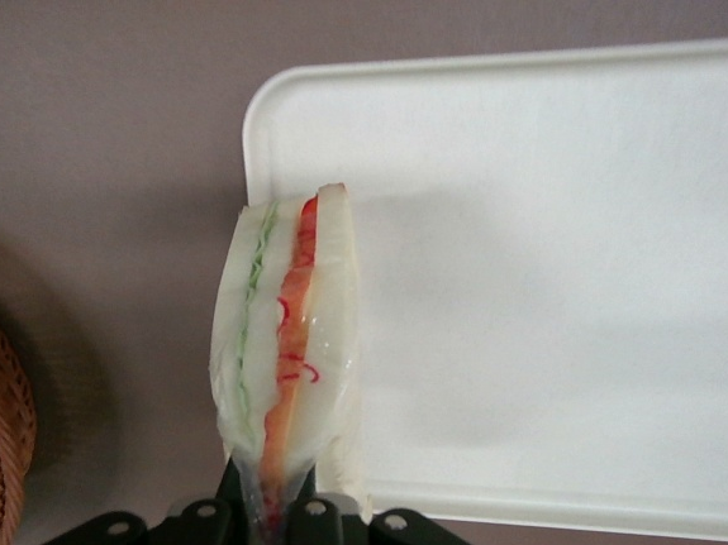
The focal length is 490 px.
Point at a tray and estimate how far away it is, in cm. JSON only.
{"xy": [531, 252], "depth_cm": 26.3}
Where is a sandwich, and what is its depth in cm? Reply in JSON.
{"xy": [285, 348], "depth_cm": 14.8}
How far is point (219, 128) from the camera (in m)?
0.270
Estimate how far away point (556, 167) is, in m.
0.246
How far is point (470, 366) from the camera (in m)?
0.291
